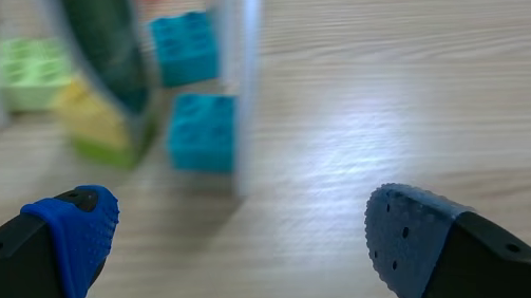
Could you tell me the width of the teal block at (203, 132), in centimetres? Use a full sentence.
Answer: The physical width of the teal block at (203, 132) comes out to 3.1 centimetres.
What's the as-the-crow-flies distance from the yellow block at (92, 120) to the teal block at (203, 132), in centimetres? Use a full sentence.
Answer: The Euclidean distance from the yellow block at (92, 120) to the teal block at (203, 132) measures 5.1 centimetres.
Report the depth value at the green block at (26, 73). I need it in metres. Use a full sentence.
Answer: The green block at (26, 73) has a depth from the camera of 0.210 metres.
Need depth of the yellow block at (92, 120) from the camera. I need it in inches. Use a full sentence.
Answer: From the lens, the yellow block at (92, 120) is about 7.4 inches away.
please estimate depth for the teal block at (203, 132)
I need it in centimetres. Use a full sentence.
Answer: The teal block at (203, 132) appears at a camera distance of 19.5 centimetres.
